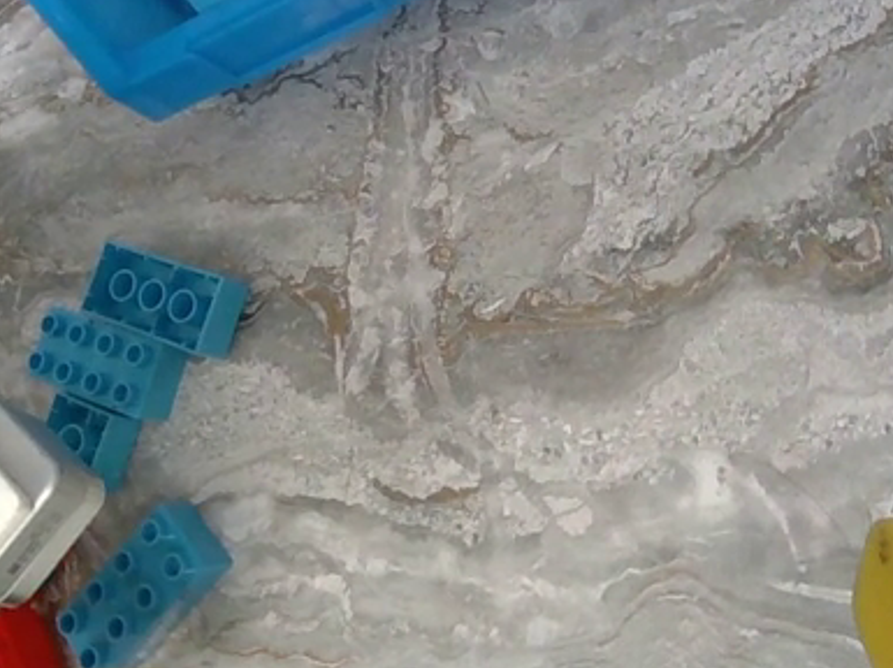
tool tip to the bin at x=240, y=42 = 28.1 cm
